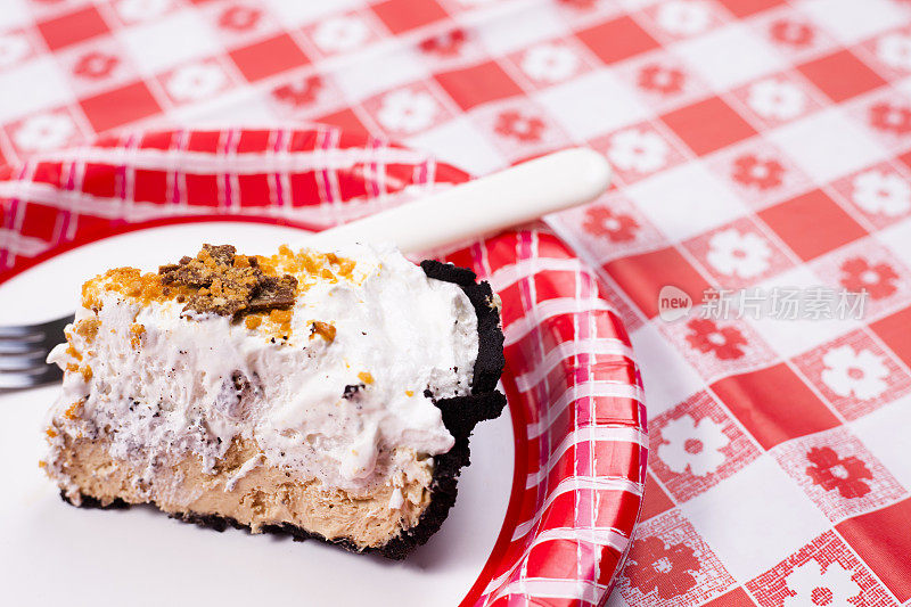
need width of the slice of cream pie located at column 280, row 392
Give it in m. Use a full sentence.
The estimated width of the slice of cream pie located at column 280, row 392 is 0.069 meters.
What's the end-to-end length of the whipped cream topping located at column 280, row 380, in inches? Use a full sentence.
The true length of the whipped cream topping located at column 280, row 380, not its pixel size, is 3.9 inches.
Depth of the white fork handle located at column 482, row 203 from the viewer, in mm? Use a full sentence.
In this image, the depth of the white fork handle located at column 482, row 203 is roughly 374 millimeters.
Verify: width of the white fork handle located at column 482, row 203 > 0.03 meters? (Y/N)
N
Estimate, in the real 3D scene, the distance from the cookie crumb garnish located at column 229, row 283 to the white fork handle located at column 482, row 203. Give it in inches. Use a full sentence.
A string stretched from the cookie crumb garnish located at column 229, row 283 to the white fork handle located at column 482, row 203 would measure 3.4 inches.
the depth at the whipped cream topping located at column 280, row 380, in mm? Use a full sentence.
Seen from the camera, the whipped cream topping located at column 280, row 380 lies at a depth of 317 millimeters.
